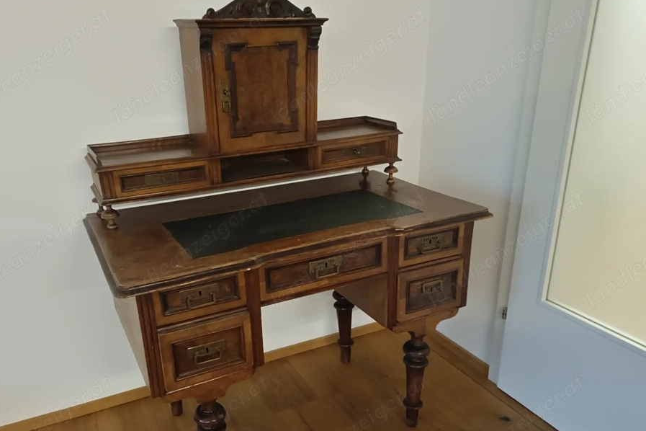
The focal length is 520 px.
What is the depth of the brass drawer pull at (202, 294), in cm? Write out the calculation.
Edges: (183, 299), (219, 291)
Real size: about 8.8 cm
Size in pixels = sqrt((219 - 183)^2 + (299 - 291)^2) = 37 px
Distance from the camera = focal length * real size / size in pixels = 520 * 8.8 / 37 = 123.7 cm
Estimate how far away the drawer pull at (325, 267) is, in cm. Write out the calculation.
Edges: (308, 270), (342, 262)
Real size: about 9.6 cm
Size in pixels = sqrt((342 - 308)^2 + (270 - 262)^2) = 35 px
Distance from the camera = focal length * real size / size in pixels = 520 * 9.6 / 35 = 142.6 cm
